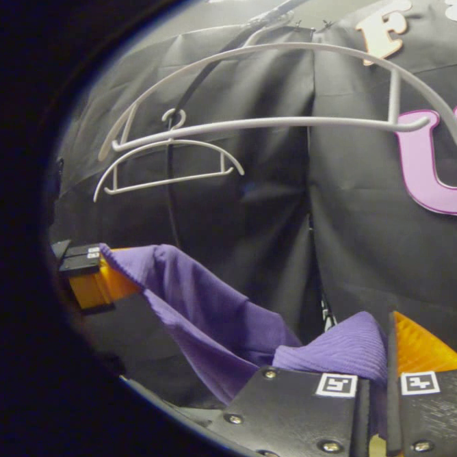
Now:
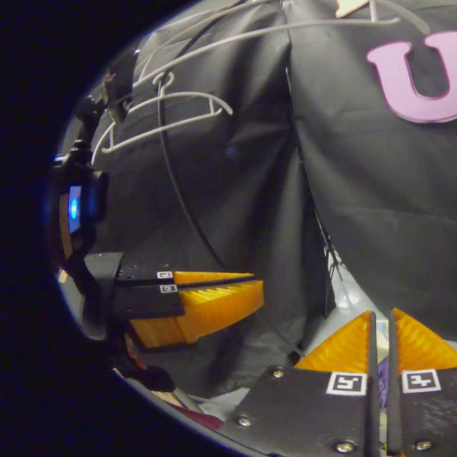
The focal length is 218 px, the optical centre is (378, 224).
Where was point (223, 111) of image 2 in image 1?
[234, 170]
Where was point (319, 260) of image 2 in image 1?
[317, 323]
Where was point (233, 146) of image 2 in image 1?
[242, 206]
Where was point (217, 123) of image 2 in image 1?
[227, 179]
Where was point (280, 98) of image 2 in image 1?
[297, 156]
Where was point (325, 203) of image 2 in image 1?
[331, 274]
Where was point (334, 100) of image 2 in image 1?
[351, 171]
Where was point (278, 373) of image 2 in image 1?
on the gripper
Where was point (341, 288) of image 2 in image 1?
hidden
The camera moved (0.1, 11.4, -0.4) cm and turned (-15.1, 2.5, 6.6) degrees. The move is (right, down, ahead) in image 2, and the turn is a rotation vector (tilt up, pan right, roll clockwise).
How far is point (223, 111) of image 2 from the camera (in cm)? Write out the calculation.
Match in image 1: (234, 170)
Lens distortion: too large to triangulate
Estimated depth ≈ 38.6 cm
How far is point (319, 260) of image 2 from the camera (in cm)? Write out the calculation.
Match in image 1: (317, 323)
Lens distortion: too large to triangulate
Estimated depth ≈ 96.4 cm
